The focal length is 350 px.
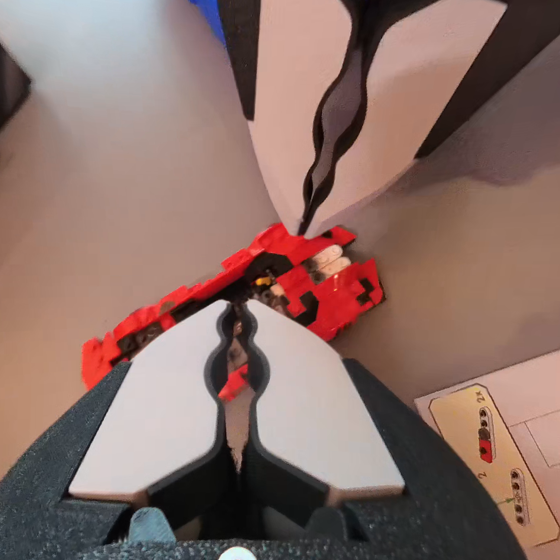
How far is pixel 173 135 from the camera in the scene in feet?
0.841

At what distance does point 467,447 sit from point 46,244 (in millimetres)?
286

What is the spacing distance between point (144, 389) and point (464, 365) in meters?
0.178

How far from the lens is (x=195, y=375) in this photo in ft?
0.284

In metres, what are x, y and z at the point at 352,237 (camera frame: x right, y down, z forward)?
(0.040, -0.023, 0.218)

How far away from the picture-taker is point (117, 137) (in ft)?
0.845

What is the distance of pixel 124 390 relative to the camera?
7.9 centimetres

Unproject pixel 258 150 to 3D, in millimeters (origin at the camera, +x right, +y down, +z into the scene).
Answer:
(-10, -47, 138)

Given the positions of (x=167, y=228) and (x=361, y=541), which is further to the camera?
(x=167, y=228)

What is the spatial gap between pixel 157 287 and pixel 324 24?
16.0 cm

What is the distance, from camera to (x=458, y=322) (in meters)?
0.206

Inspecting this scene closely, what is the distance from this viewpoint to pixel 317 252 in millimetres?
202

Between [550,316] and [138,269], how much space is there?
240 millimetres

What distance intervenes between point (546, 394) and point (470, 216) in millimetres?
106

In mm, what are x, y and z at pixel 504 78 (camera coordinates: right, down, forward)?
(60, -54, 114)

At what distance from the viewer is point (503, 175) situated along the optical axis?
237mm

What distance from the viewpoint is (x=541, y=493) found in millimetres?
175

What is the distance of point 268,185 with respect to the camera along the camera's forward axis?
150 mm

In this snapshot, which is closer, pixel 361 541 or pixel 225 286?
pixel 361 541

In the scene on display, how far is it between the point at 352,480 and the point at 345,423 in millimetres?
14
